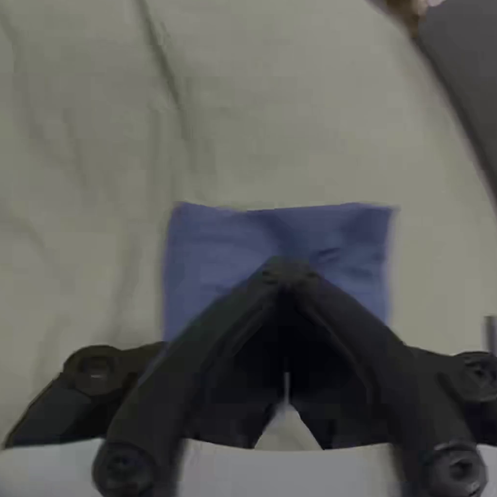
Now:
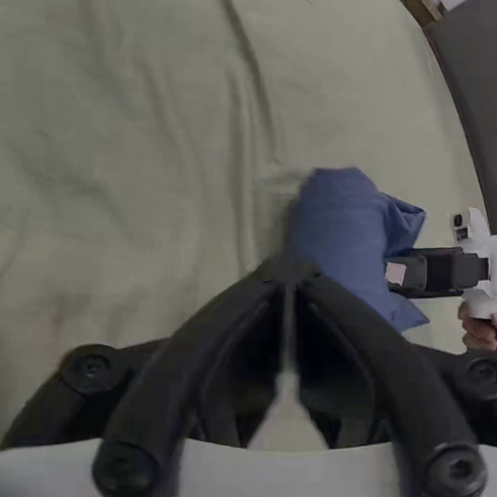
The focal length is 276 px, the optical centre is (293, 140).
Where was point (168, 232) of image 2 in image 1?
[86, 260]
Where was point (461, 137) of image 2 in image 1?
[456, 139]
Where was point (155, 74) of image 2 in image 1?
[81, 118]
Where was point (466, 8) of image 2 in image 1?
[448, 5]
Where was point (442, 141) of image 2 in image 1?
[429, 147]
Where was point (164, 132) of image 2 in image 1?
[86, 170]
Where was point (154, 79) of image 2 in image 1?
[80, 123]
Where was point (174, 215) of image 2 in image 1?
[92, 245]
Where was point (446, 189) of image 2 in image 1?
[436, 197]
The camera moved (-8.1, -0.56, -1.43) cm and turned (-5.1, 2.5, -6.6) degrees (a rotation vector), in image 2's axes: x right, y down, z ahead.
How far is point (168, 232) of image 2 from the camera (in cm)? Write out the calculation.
Same point in image 1: (86, 260)
Lens distortion: too large to triangulate
Estimated depth ~ 16.4 cm
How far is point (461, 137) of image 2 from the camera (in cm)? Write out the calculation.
Same point in image 1: (456, 139)
Lens distortion: too large to triangulate
Estimated depth ~ 85.5 cm
